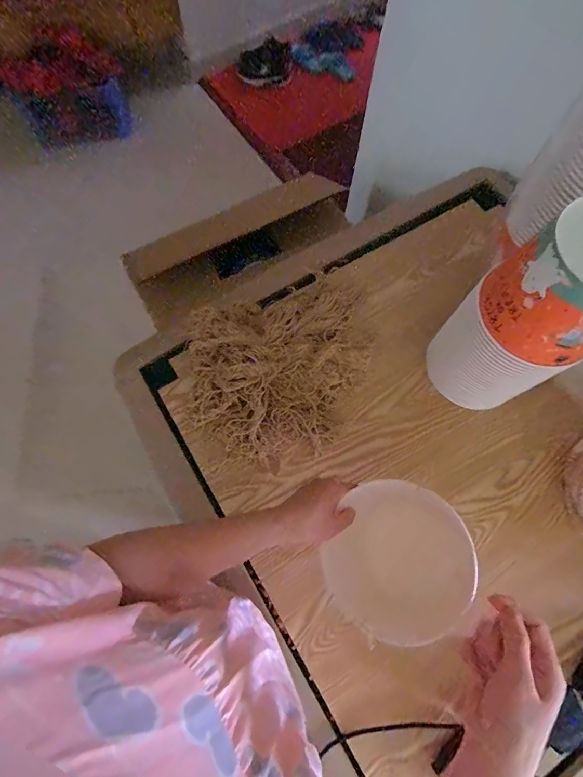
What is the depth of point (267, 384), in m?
0.602
